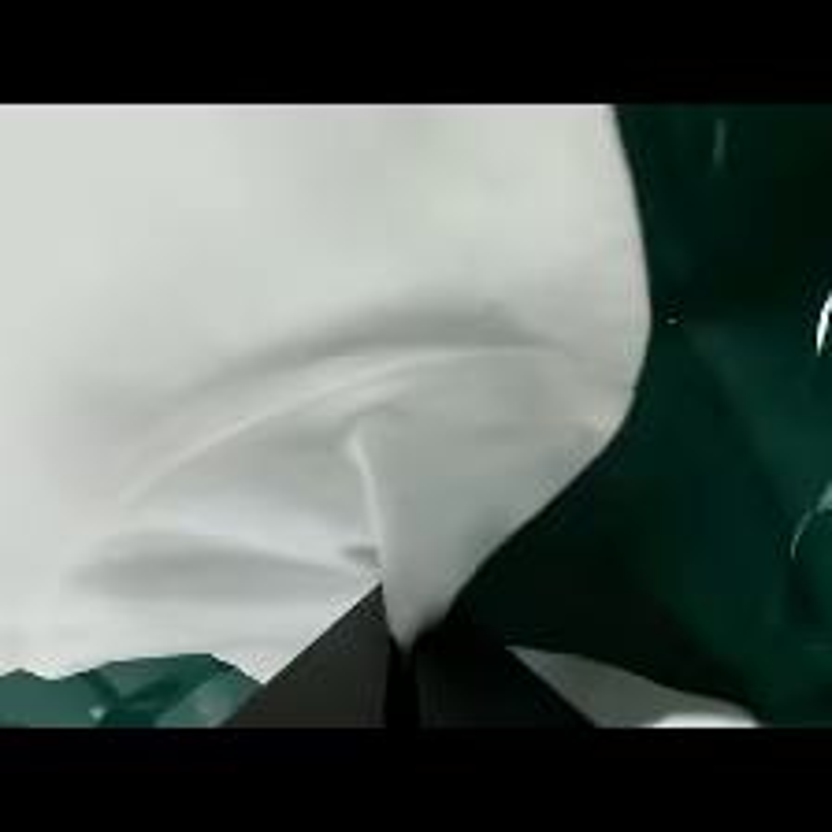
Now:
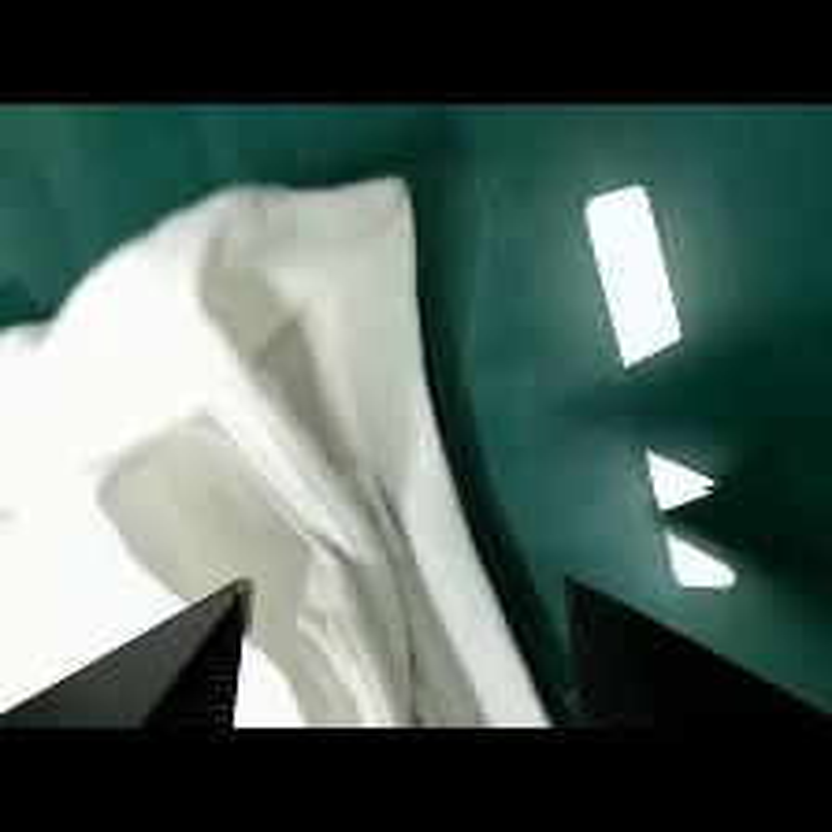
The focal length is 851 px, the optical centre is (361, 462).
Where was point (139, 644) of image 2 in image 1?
on the gripper
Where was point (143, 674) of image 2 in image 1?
on the gripper
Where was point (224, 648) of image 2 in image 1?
on the gripper
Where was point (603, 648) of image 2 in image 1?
on the gripper
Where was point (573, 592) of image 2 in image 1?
on the gripper
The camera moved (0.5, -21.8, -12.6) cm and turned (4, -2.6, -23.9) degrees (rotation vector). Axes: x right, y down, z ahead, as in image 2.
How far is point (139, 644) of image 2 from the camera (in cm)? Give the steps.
Match in image 1: it moves with the camera, so can't triangulate
Depth by eye ~ 15.8 cm
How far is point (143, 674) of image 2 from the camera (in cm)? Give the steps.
Match in image 1: it moves with the camera, so can't triangulate
Depth by eye ~ 14.6 cm
